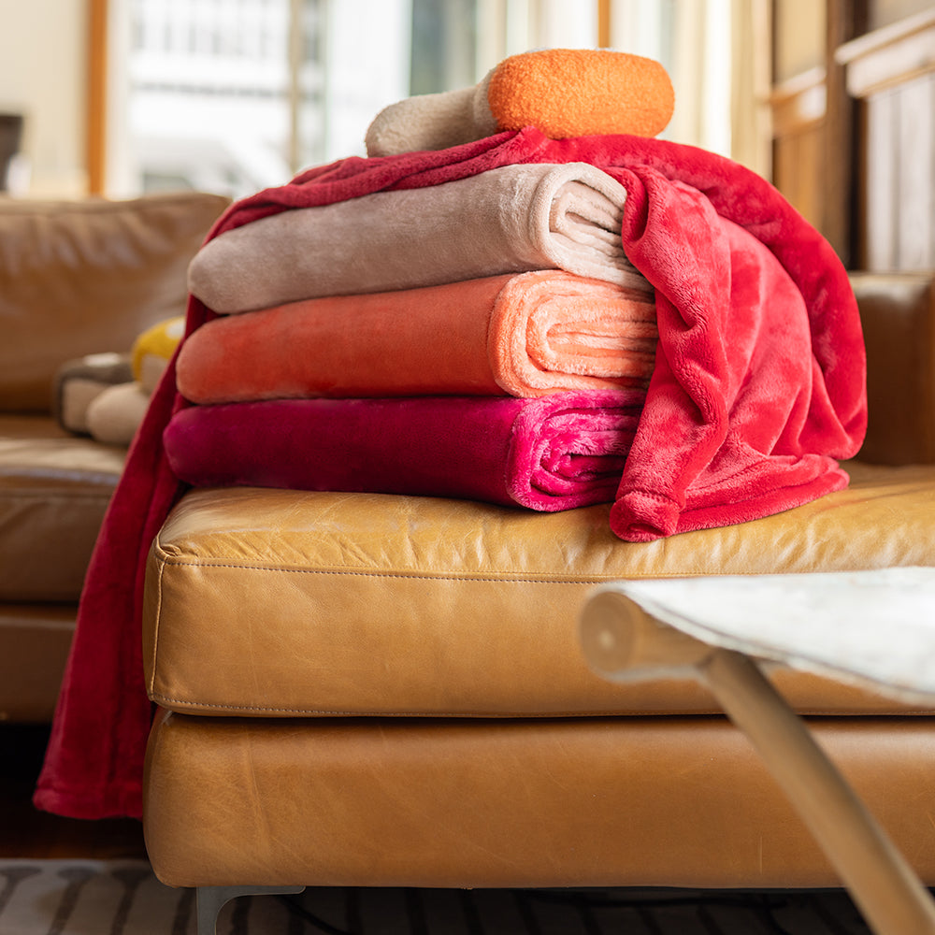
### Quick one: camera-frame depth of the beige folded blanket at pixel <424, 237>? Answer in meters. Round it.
1.4 m

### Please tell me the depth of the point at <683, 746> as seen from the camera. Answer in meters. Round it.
1.3 m

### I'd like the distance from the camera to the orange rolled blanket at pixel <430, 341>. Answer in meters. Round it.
1.4 m

